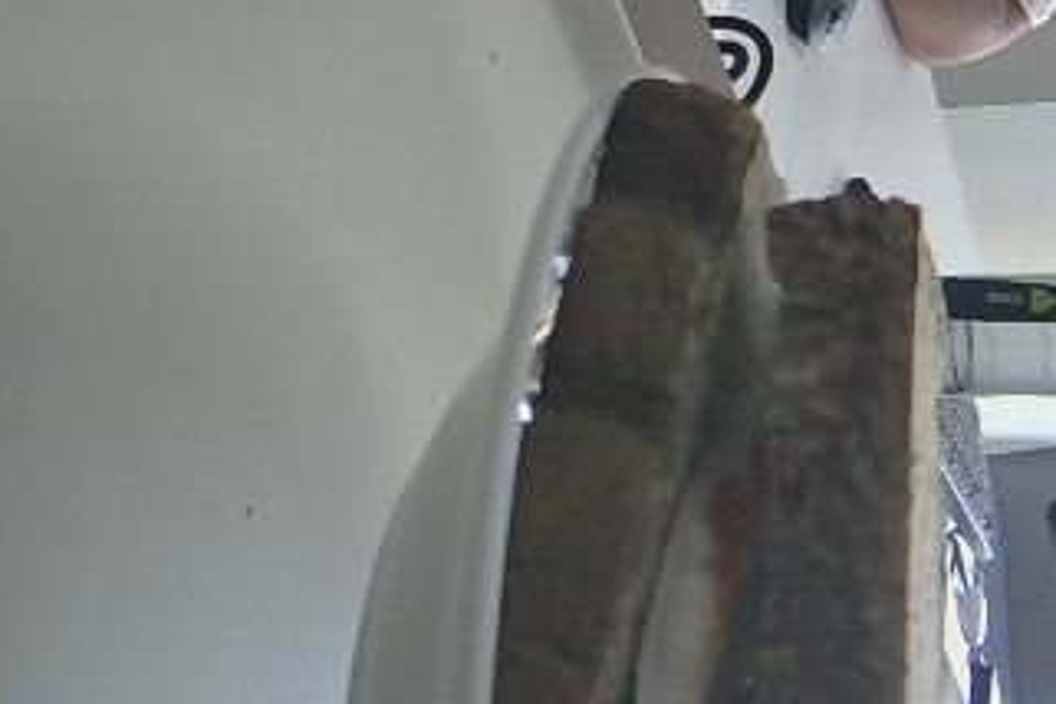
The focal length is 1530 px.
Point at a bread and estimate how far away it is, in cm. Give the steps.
Position in the image: (715, 659)
Edge pixels: (516, 495), (937, 512)
Size in pixels = sqrt((937 - 516)**2 + (512 - 495)**2) = 421 px
Real size ~ 4.3 cm
Distance from the camera = focal length * real size / size in pixels = 1530 * 4.3 / 421 = 15.6 cm
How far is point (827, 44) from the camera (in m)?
1.036
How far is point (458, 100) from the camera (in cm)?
32.7
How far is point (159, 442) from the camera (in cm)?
23.2
